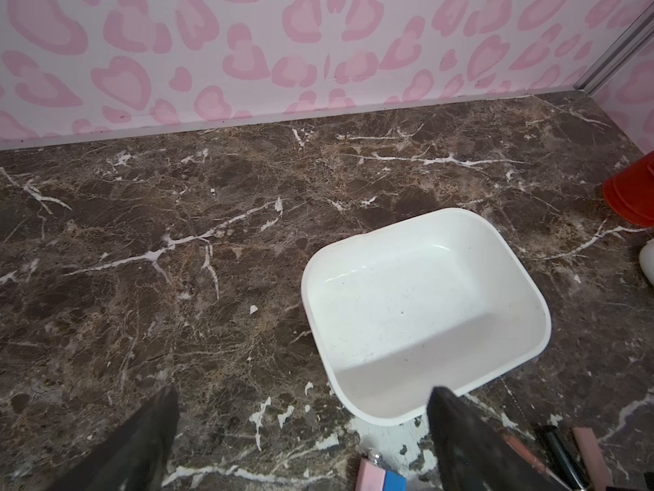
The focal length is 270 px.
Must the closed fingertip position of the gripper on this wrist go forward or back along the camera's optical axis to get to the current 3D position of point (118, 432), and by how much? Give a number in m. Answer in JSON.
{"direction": "back", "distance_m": 0.028}

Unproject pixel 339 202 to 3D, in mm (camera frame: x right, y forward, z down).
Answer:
(15, 405, -59)

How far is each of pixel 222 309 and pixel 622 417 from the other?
46.8 centimetres

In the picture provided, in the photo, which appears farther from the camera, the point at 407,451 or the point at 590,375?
the point at 590,375

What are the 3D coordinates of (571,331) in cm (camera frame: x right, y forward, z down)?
(30.6, 37.6, 10.2)

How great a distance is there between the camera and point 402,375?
1.022ft

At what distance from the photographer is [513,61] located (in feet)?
1.79

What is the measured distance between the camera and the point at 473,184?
45.9 centimetres

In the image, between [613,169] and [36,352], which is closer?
[36,352]

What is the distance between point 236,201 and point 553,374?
0.44 meters

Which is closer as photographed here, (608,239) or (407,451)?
(407,451)

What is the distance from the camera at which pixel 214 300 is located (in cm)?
31.6

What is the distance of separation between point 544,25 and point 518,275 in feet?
1.48

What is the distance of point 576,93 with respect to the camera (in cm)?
60.9

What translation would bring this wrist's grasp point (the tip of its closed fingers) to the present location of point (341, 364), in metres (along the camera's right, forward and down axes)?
(0.023, 0.213, 0.074)

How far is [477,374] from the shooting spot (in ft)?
0.89

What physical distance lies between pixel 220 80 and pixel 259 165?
0.14 meters

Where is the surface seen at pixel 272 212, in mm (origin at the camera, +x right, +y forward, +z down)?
(-79, 380, -43)

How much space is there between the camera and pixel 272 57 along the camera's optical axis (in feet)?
1.33

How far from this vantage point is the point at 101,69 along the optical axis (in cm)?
34.8

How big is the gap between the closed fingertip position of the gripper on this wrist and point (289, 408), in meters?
0.22

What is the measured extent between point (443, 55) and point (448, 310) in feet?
1.34

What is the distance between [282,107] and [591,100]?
2.057 feet

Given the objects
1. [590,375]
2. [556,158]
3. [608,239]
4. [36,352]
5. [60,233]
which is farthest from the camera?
[556,158]

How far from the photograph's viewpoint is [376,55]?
1.488 ft

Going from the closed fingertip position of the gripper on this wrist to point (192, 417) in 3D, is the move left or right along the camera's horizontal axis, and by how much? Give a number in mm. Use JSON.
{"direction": "left", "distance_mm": 128}

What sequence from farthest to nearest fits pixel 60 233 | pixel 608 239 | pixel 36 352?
pixel 608 239 > pixel 60 233 > pixel 36 352
